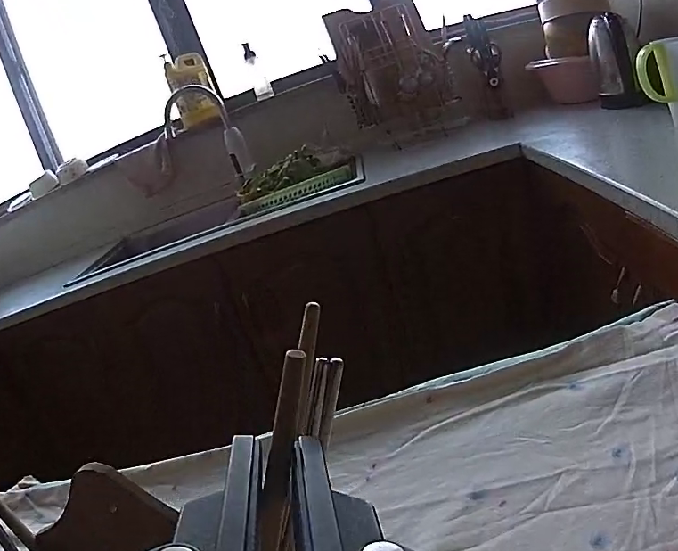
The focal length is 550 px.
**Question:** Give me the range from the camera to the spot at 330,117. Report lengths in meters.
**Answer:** 1.61 m

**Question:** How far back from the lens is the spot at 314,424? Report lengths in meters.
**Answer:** 0.14 m

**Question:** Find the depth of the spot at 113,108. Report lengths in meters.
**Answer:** 1.83 m

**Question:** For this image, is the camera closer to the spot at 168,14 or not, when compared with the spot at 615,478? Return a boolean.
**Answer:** false

